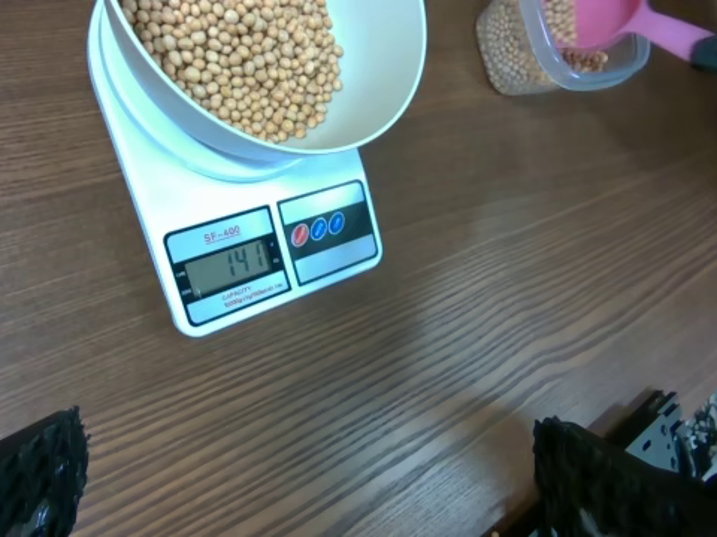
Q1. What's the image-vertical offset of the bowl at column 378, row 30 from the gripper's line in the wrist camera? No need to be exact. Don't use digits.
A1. up: seventy-four millimetres

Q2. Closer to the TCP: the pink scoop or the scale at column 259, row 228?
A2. the scale

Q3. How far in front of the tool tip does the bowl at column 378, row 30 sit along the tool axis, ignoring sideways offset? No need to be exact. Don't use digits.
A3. two hundred forty-eight millimetres

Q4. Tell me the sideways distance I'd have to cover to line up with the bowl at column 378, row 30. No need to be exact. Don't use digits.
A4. right: thirty-three millimetres

